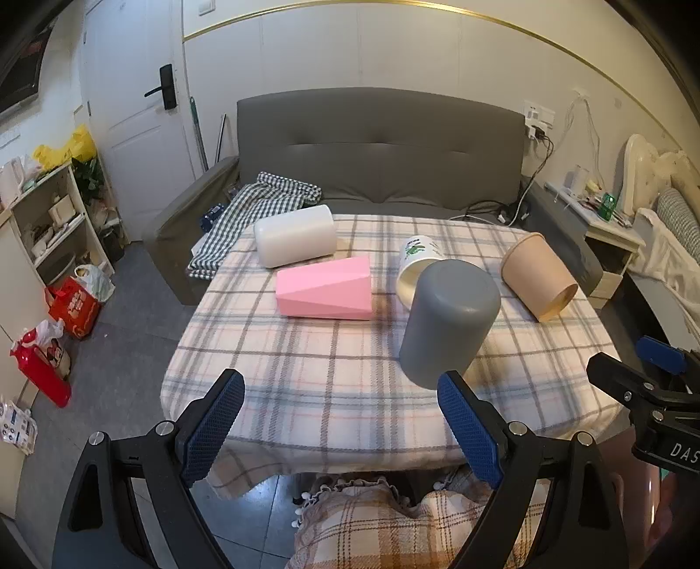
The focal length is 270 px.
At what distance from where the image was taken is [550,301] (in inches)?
9.40

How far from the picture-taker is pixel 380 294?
32.2 centimetres

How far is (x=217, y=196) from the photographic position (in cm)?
90.8

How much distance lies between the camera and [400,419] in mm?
210

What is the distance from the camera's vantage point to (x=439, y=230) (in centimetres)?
43.6

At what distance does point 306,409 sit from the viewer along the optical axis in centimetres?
21.9

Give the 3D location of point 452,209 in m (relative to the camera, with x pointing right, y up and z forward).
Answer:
(0.437, 0.351, 0.945)

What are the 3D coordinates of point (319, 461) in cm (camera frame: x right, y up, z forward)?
(-1.8, -13.7, 19.9)

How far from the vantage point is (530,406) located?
20.2 centimetres

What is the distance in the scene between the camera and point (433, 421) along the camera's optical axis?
206mm

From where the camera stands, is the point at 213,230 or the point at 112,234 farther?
the point at 112,234

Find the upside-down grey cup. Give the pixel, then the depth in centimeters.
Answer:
[449,326], 17.5 centimeters

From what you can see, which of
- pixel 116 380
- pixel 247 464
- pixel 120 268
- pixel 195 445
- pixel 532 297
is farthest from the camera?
pixel 120 268

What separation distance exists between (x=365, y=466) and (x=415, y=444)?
0.046 meters

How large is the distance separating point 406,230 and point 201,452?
0.433 metres

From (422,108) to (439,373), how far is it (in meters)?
0.943

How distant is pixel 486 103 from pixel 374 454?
111.8 centimetres

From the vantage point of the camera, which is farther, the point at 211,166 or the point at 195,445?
the point at 211,166
